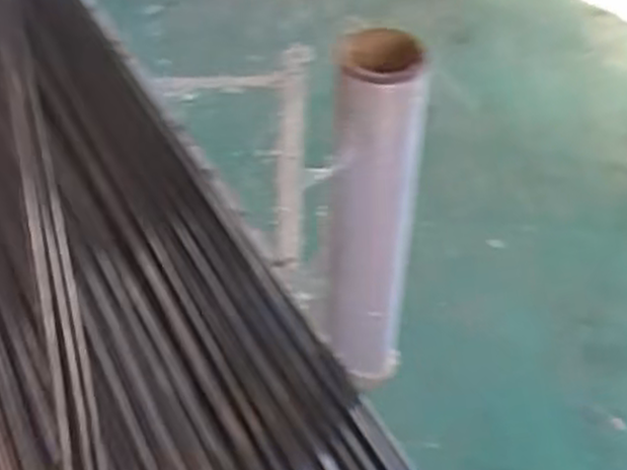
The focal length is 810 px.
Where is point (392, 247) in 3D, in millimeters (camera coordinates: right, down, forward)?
(90, 14, 917)

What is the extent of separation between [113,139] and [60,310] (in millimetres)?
351

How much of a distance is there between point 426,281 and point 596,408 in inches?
18.03

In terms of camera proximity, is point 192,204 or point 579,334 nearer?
point 192,204

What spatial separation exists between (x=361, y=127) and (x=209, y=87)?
1.78 meters

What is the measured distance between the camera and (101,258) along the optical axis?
1305 mm

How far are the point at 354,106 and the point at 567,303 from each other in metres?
1.22

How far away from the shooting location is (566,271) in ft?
6.15

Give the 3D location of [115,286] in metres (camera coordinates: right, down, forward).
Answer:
(-0.306, 0.079, 1.263)

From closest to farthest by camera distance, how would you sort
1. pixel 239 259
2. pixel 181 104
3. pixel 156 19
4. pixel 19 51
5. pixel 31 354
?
pixel 31 354, pixel 239 259, pixel 19 51, pixel 181 104, pixel 156 19

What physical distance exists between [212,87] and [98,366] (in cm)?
152.7

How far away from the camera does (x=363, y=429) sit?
1.01 meters

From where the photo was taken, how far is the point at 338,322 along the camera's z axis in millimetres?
1042

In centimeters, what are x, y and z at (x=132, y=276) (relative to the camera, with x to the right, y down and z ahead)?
(-28.3, 6.4, 127.0)

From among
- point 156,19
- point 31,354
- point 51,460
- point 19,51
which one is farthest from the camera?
point 156,19

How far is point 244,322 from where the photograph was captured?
3.876ft

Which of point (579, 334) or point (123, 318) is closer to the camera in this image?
point (123, 318)

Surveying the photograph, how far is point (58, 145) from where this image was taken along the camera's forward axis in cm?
148.7

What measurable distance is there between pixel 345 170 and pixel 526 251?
118.4 centimetres

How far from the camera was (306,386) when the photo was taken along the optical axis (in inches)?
42.98

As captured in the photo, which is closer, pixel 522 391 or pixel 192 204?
pixel 192 204

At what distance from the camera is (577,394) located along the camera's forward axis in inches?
66.48

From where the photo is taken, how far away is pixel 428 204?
195.0cm
